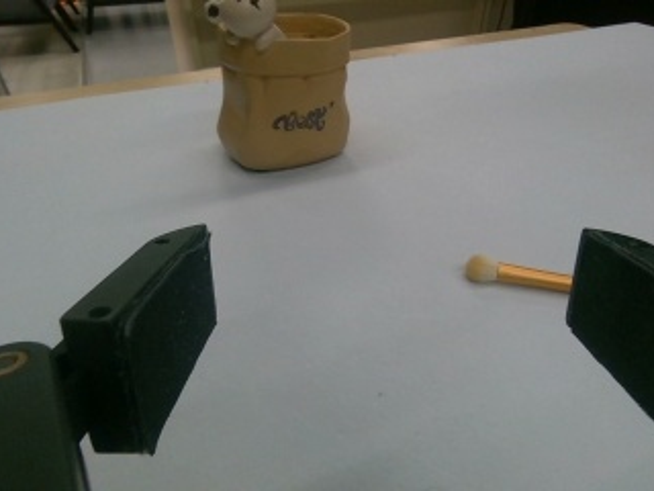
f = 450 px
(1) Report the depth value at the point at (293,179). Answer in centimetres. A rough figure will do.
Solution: 27 centimetres.
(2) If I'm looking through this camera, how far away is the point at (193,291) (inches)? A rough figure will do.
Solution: 4 inches.
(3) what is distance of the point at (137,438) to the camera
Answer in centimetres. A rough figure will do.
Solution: 7 centimetres.
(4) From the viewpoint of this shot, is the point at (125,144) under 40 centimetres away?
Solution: Yes.
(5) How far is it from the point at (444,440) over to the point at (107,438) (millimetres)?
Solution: 109 millimetres.
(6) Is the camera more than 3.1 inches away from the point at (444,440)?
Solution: Yes.
